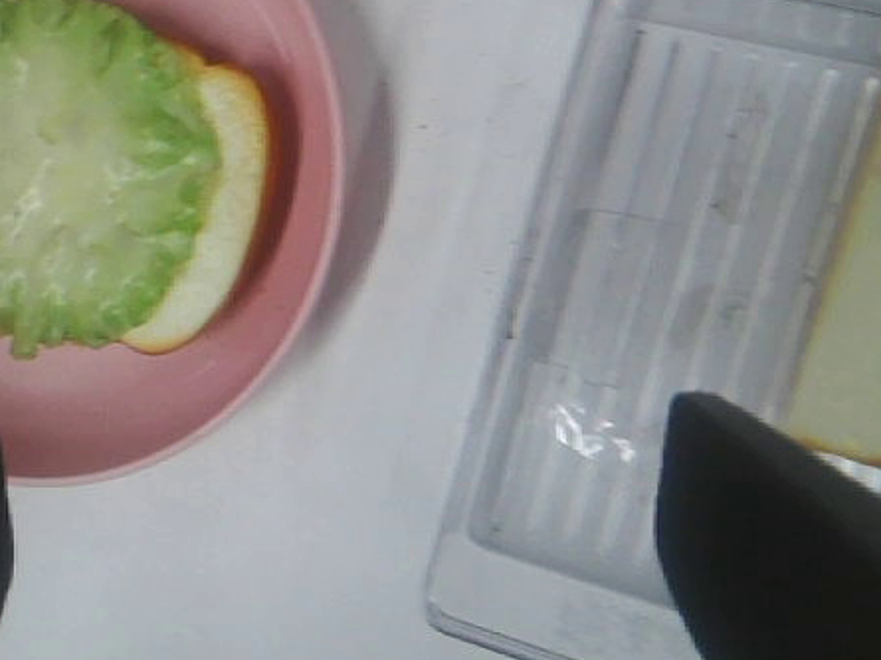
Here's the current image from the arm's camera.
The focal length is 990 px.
Am I to the right of the lettuce @ (40, 171), meaning I should slide left? (Y/N)
Answer: Y.
How far forward along the approach axis does the lettuce @ (40, 171) sit relative to the gripper's fingertips?
Answer: Roughly 20.4 cm.
